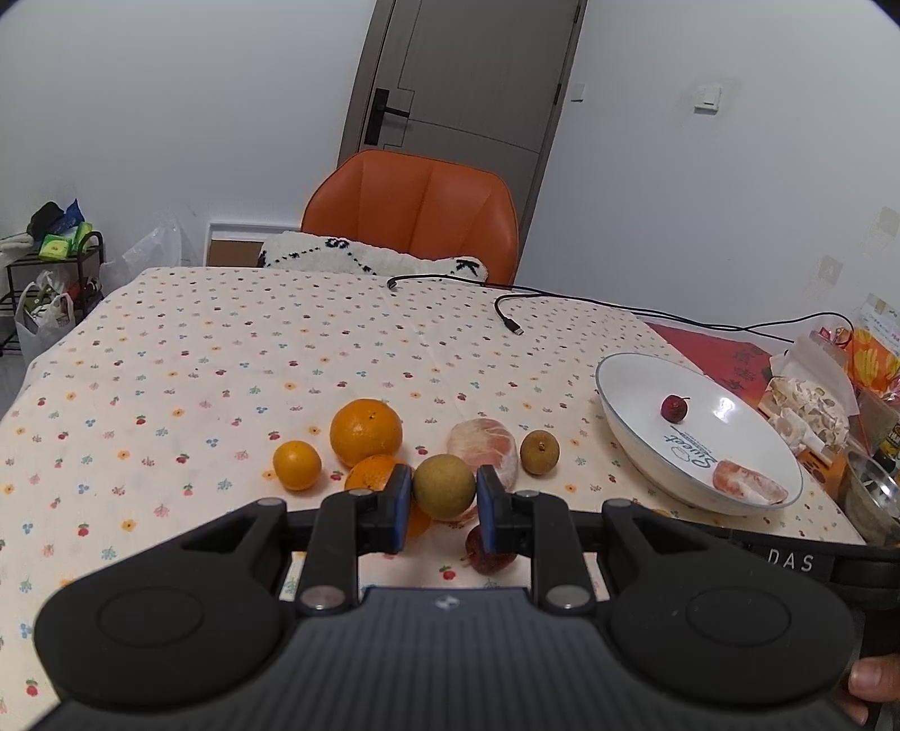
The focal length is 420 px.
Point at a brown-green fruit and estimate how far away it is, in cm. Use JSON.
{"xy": [442, 481], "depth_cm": 14.4}
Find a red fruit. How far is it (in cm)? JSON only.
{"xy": [485, 567], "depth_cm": 17.7}
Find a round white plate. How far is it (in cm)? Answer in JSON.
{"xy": [642, 387], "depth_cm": 35.5}
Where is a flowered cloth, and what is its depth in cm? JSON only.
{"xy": [151, 422], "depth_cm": 20.3}
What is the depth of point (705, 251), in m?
0.952
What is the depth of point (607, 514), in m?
0.092
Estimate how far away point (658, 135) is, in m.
1.056
